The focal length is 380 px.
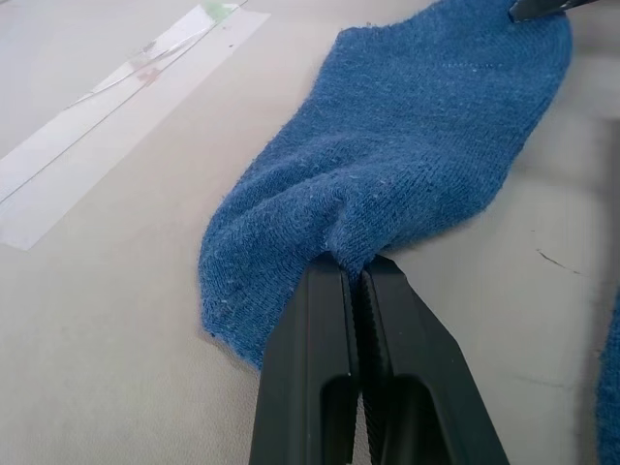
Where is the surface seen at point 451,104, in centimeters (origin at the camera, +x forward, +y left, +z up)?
(13.6, -5.1, 4.7)

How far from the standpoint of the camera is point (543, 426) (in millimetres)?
79

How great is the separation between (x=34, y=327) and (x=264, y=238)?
81 millimetres

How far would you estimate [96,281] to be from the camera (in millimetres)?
124

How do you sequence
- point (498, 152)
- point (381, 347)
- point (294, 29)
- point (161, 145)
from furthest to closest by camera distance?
point (294, 29), point (161, 145), point (498, 152), point (381, 347)

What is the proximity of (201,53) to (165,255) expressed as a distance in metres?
0.14

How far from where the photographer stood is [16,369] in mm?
110

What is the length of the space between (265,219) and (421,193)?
4.1cm

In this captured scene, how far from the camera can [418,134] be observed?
0.13 metres

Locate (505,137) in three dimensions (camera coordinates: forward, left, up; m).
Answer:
(0.123, -0.064, 0.032)

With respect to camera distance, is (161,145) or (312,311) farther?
(161,145)

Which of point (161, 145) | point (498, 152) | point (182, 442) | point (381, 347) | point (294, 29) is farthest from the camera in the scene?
point (294, 29)

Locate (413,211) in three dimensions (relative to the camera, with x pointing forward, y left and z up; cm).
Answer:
(9.6, -2.6, 0.6)

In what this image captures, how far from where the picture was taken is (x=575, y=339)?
0.290ft

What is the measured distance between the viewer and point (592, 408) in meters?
0.08

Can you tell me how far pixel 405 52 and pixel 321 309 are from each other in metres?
0.13

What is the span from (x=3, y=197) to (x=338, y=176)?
0.15 m

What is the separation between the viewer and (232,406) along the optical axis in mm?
92

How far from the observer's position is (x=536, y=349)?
89mm

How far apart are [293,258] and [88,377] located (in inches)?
2.61

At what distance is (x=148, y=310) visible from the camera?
113 mm

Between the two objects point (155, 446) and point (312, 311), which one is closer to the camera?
point (312, 311)

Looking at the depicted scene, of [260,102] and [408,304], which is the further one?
[260,102]
